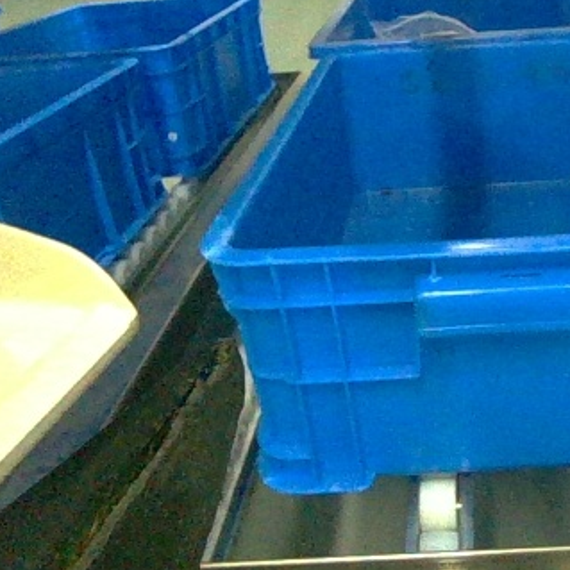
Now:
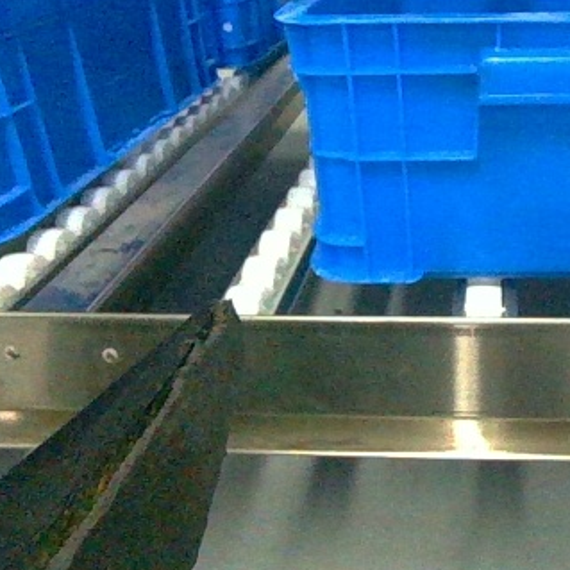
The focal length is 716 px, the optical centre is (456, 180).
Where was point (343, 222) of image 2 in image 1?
[288, 432]
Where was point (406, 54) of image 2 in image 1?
[340, 287]
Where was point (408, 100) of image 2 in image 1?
[345, 327]
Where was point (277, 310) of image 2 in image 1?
[229, 511]
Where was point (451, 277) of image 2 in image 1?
[403, 475]
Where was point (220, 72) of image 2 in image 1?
[166, 182]
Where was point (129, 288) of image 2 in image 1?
hidden
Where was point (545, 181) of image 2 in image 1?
[493, 390]
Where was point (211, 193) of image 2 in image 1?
[156, 363]
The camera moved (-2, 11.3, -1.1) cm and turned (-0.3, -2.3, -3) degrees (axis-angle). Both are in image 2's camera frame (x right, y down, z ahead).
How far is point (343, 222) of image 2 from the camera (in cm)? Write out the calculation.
In image 1: (288, 432)
Lens distortion: small
Corrected for the turn = (288, 432) rotated by (0.3, 2.3, 3) degrees = (306, 417)
Parallax in y = 417 - 222 = 195 px
Pixels from centre = 417 - 180 = 237 px
Depth = (focal length * move down - pixels from centre * move ahead) / parallax = (716 * 11.3 - 237 * (-1.1)) / 195 = (8090.8 - (-260.7)) / 195 = 8351.5 / 195 = 42.8 cm
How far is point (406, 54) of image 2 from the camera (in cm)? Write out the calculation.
In image 1: (340, 287)
Lens distortion: small
Corrected for the turn = (340, 287) rotated by (0.3, 2.3, 3) degrees = (364, 277)
Parallax in y = 277 - 54 = 223 px
Pixels from centre = 277 - 180 = 97 px
Depth = (focal length * move down - pixels from centre * move ahead) / parallax = (716 * 11.3 - 97 * (-1.1)) / 223 = (8090.8 - (-106.7)) / 223 = 8197.5 / 223 = 36.8 cm
